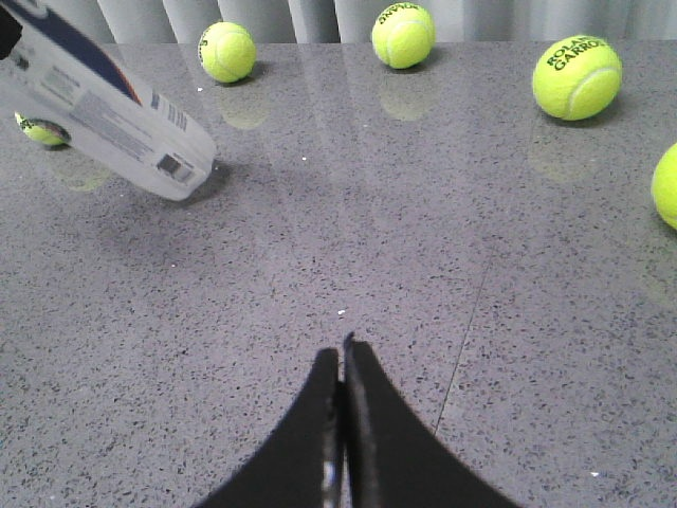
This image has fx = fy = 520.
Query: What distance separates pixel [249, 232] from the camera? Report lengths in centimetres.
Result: 40.3 centimetres
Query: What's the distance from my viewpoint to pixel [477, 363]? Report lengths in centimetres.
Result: 27.7 centimetres
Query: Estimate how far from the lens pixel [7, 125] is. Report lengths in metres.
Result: 0.667 metres
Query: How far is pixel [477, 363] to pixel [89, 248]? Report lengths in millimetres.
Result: 321 millimetres
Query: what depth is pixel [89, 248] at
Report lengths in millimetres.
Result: 426 millimetres
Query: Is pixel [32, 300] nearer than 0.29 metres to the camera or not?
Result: no
